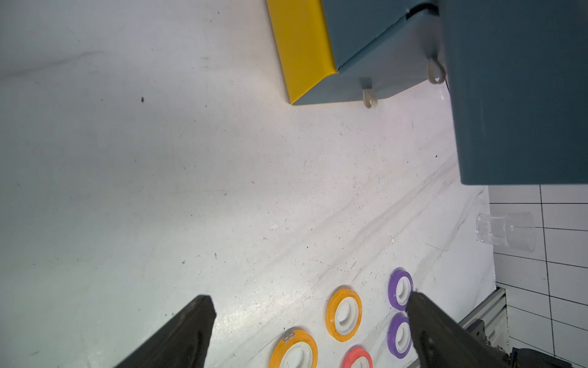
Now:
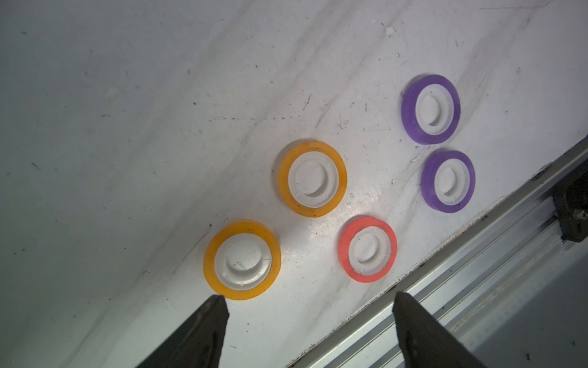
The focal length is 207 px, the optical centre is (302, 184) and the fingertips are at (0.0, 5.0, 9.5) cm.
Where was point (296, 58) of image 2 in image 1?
[355, 240]
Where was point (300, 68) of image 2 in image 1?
[356, 245]
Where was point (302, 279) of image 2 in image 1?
out of view
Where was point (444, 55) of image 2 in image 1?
[409, 260]
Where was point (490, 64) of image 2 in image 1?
[425, 272]
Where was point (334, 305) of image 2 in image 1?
out of view
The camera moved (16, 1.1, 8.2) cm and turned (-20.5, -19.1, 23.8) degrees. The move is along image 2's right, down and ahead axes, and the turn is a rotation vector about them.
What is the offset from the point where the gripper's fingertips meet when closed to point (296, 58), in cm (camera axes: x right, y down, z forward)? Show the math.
In image 1: (355, 240)
Lens distortion: small
Without the rotation = (355, 240) rotated by (20.5, 19.1, -23.8) degrees = (442, 123)
Parallax in x = 442 - 296 = 146 px
Pixels from centre = 442 - 302 = 140 px
Depth = (focal length × move right - pixels from centre × move ahead) / parallax = (207 × 16 - 140 × 8.2) / 146 = (3312 - 1148) / 146 = 2164 / 146 = 14.8 cm
Right of the camera ≈ -0.4 cm
Down from the camera ≈ -8.5 cm
From the fingertips = (right, down, depth) - fingertips = (-0.4, -8.5, 14.8) - (0.0, 5.0, 9.5) = (-0.4, -13.5, 5.3) cm
Between the fingers? no
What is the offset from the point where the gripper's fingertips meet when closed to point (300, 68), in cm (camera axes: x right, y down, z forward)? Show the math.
In image 1: (356, 245)
Lens distortion: small
Without the rotation = (356, 245) rotated by (20.5, 19.1, -23.8) degrees = (445, 128)
Parallax in x = 445 - 300 = 145 px
Pixels from centre = 445 - 302 = 143 px
Depth = (focal length × move right - pixels from centre × move ahead) / parallax = (207 × 16 - 143 × 8.2) / 145 = (3312 - 1172.6) / 145 = 2139.4 / 145 = 14.8 cm
Right of the camera ≈ -0.1 cm
Down from the camera ≈ -7.8 cm
From the fingertips = (right, down, depth) - fingertips = (-0.1, -7.8, 14.8) - (0.0, 5.0, 9.5) = (-0.1, -12.8, 5.3) cm
Between the fingers? no
